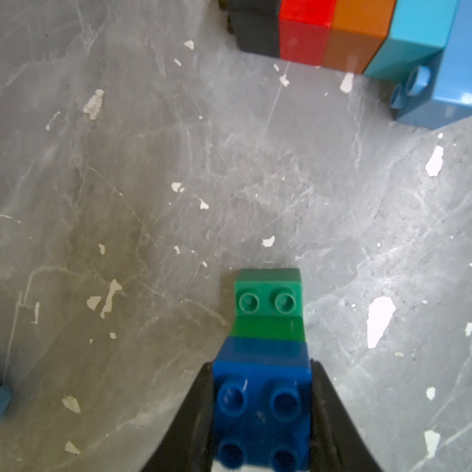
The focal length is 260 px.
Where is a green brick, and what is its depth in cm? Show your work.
Pixel: (267, 289)
Opposite edges: (235, 293), (301, 293)
Apparent size = 301 - 235 = 66 px
Real size ≈ 3.0 cm
Depth = focal length * real size / apparent size = 260 * 3.0 / 66 = 11.8 cm
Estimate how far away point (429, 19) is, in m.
0.09
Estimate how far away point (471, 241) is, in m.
0.13
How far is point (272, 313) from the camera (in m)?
0.12
